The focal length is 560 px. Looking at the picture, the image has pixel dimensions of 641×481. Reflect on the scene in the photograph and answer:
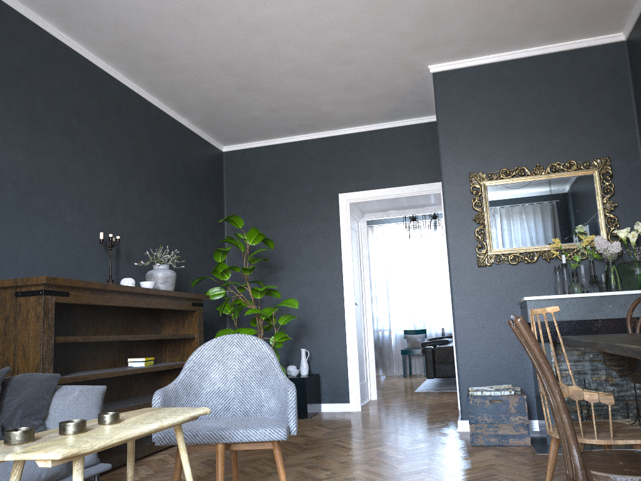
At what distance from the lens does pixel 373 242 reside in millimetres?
10522

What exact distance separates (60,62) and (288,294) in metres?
3.15

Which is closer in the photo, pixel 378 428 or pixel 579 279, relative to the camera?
pixel 579 279

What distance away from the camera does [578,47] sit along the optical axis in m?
4.42

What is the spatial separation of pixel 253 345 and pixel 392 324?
765cm

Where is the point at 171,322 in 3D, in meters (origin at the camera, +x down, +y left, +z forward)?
(0.63, 1.29, 4.81)

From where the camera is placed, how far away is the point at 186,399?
2.65 m

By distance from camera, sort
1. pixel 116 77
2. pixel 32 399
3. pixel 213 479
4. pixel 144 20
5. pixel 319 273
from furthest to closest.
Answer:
pixel 319 273
pixel 116 77
pixel 144 20
pixel 213 479
pixel 32 399

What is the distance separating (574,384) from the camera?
2.01 m

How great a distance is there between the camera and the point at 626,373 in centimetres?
238

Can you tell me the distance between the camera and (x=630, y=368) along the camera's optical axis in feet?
7.75

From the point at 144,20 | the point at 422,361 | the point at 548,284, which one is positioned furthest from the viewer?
the point at 422,361

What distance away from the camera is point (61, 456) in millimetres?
1289

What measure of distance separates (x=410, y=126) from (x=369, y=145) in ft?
1.60

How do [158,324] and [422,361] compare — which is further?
[422,361]

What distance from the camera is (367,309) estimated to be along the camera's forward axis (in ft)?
21.9

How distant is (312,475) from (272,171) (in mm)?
3823

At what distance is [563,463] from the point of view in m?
3.15

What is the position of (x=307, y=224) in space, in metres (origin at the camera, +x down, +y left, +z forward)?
(-0.27, 0.15, 6.08)

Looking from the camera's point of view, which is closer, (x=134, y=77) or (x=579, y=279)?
(x=579, y=279)

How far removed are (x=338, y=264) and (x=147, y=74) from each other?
2.64 meters

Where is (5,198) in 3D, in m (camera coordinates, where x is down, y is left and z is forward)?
(-0.31, 1.91, 3.37)

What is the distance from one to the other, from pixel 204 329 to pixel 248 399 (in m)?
3.05
